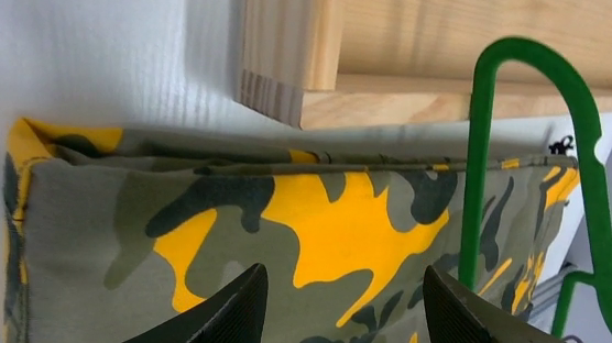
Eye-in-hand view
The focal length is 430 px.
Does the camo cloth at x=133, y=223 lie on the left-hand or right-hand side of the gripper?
left
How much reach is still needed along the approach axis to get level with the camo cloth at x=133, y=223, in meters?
0.013
